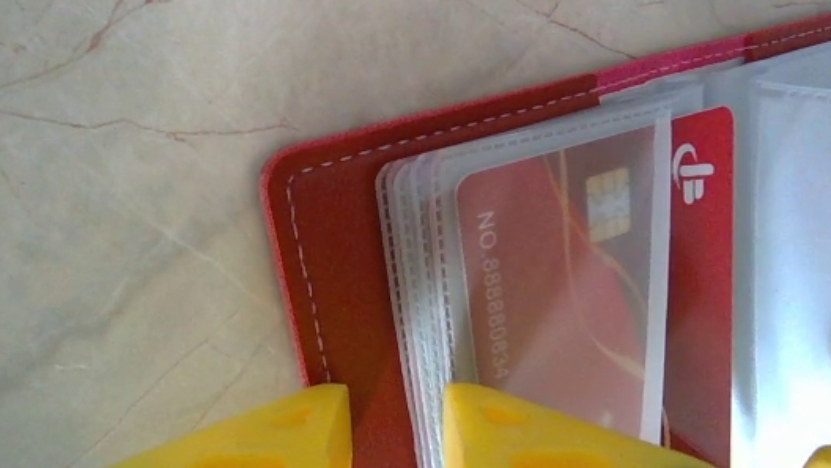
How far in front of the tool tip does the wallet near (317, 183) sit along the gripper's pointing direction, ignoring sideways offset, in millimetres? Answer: Estimated 9 millimetres.
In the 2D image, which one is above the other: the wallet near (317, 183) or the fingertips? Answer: The wallet near (317, 183) appears above the fingertips in the 2D image.
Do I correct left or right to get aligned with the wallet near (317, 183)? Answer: Going by the photo, left.
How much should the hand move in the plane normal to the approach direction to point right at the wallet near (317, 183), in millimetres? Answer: Move the gripper 11 millimetres to the left and 34 millimetres up.
